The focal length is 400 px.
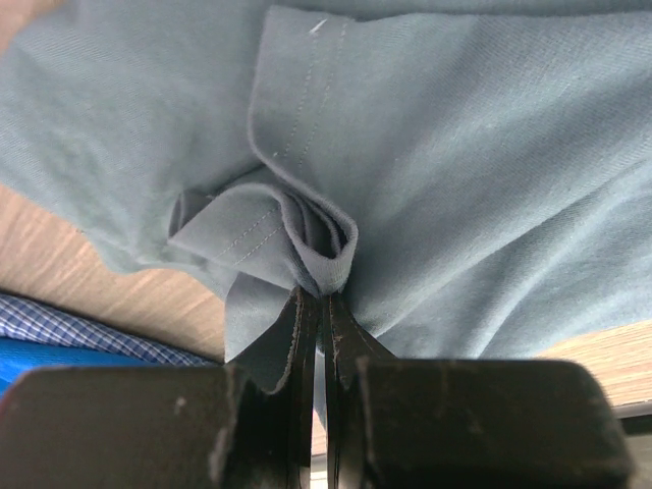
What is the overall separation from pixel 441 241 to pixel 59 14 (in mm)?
147

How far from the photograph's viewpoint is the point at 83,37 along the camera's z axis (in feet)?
0.412

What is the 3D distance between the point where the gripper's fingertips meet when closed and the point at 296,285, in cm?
1.0

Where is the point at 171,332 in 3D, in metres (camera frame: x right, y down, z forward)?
(-0.105, 0.058, 0.268)

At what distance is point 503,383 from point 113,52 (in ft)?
0.481

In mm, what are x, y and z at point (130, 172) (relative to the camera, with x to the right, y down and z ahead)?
(-82, -31, 167)

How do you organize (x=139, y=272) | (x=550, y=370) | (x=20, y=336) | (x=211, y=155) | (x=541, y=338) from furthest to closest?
(x=20, y=336) > (x=139, y=272) > (x=541, y=338) > (x=211, y=155) > (x=550, y=370)

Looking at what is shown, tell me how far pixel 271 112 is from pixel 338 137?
2.5cm

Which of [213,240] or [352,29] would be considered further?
[213,240]

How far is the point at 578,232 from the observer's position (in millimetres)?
144

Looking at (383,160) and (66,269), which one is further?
(66,269)

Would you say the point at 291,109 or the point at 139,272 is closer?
the point at 291,109

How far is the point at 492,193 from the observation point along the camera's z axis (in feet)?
0.443

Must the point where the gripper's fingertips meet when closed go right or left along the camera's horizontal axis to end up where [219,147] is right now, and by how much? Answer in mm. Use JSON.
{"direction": "left", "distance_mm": 38}

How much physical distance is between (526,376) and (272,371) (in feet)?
0.160

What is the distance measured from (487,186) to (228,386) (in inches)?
4.85

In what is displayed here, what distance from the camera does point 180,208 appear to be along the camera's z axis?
0.584 feet

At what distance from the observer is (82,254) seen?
0.736 feet

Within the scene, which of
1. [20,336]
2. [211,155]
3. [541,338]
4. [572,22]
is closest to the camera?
[572,22]

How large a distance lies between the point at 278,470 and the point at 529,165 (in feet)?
0.378

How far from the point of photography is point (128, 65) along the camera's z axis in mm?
131

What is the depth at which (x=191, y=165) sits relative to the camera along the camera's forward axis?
6.42 inches

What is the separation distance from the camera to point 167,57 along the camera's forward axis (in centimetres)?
12.8

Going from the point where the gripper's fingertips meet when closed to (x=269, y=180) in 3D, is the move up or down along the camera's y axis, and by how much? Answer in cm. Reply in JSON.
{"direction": "up", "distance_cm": 4.3}

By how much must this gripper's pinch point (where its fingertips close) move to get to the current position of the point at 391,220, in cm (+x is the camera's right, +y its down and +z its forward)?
(2.8, -2.8, 0.1)

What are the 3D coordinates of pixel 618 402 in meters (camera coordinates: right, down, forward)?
(0.168, 0.090, 0.228)

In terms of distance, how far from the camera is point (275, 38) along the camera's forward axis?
4.64 inches
